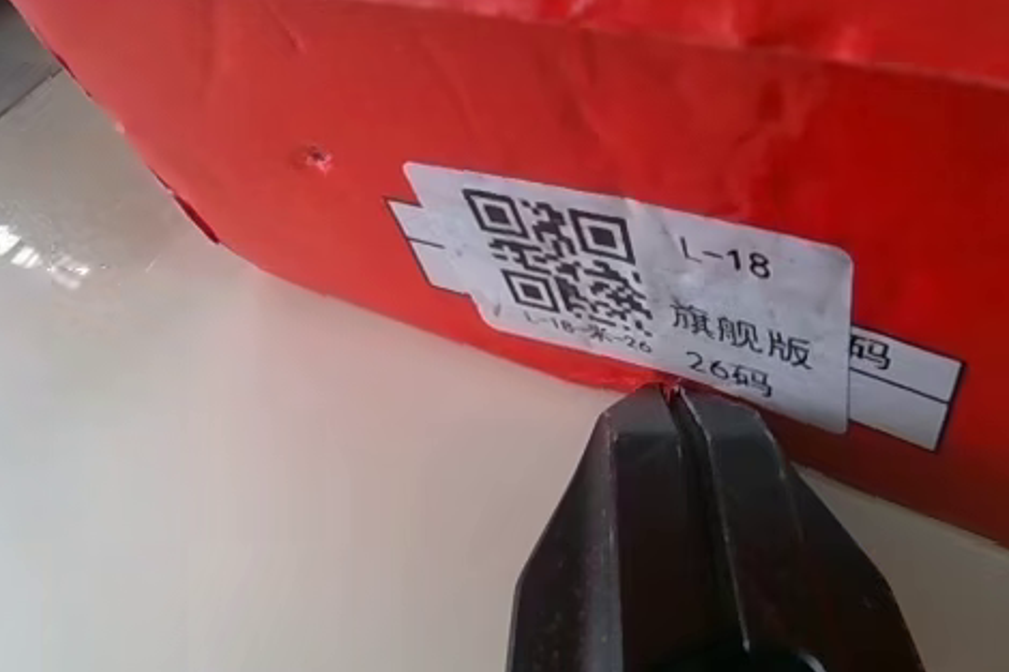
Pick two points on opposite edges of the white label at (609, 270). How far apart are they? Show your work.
Actual size ≈ 4.8 cm
Opposite edges: (393, 205), (849, 344)
Size in the image = √((849 − 393)² + (344 − 205)²) = 477 px
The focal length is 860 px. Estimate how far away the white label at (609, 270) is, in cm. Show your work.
Distance = focal length × actual size ÷ size in the image = 860 × 4.8 ÷ 477 = 8.7 cm
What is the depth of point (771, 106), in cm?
5.9
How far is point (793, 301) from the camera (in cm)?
7.4
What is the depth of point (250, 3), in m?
0.069
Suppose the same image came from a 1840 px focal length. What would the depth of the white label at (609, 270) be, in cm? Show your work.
Distance = focal length × actual size ÷ size in the image = 1840 × 4.8 ÷ 477 = 18.5 cm
